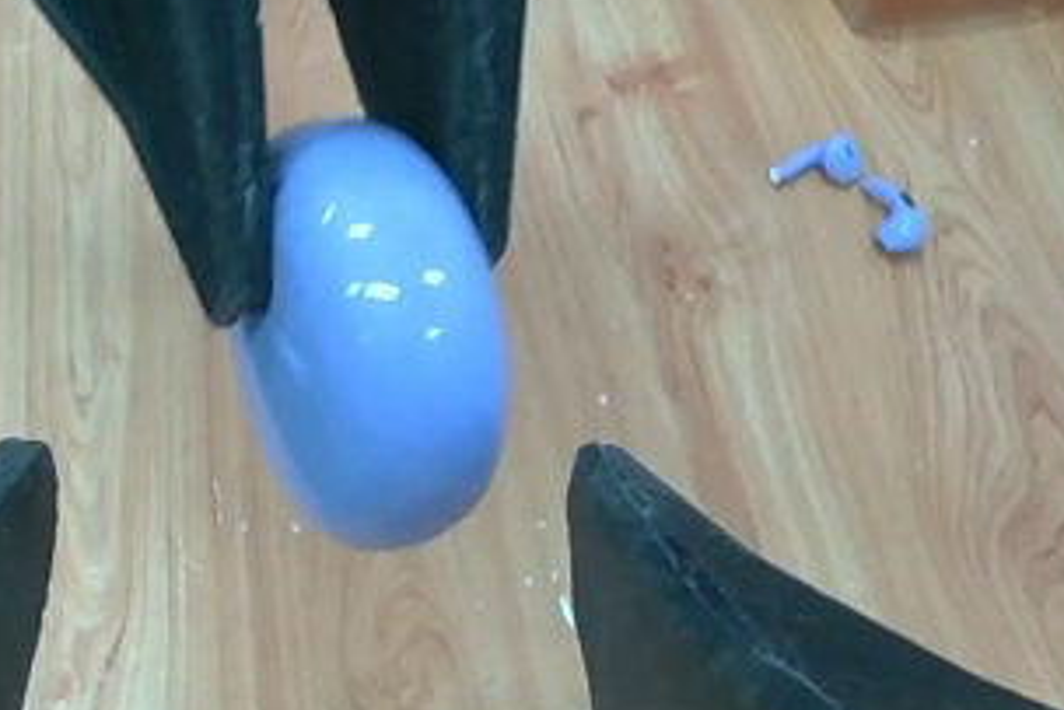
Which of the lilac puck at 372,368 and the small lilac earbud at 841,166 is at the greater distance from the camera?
The small lilac earbud

